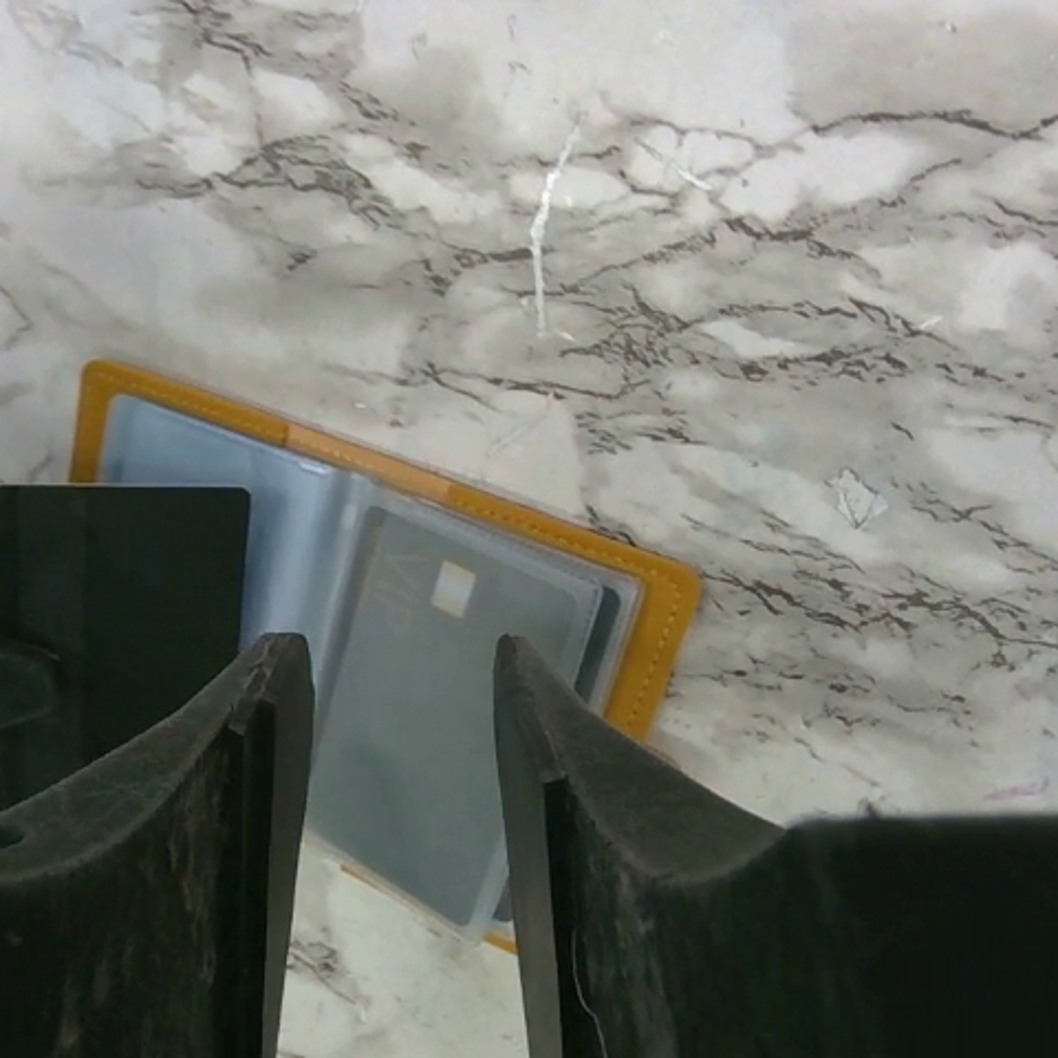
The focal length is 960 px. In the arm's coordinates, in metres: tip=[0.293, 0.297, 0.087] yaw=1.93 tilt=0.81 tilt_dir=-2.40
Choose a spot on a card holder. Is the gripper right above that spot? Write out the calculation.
Card holder: pixel (404, 567)
Going straight down, the gripper lands at: (508, 590)
Error right in the image ~ -0.026 m
Error up in the image ~ 0.003 m
Image right, in the arm's axes = (cos(yaw), sin(yaw)) = (cos(1.93), sin(1.93)) = (-0.352, 0.936)
Image up, in the arm's axes = (-sin(yaw), cos(yaw)) = (-0.936, -0.352)
Move = error right * image right + error up * image up = -0.026 * (-0.352, 0.936) + 0.003 * (-0.936, -0.352) = (0.006, -0.025) m
New position = tip + move = (0.293, 0.297) + (0.006, -0.025) = (0.299, 0.272) m
Length of the move = sqrt(0.006**2 + (-0.025)**2) = 0.026 m
Lined up (within 0.02 m)? 0.026 >= 0.02, so no
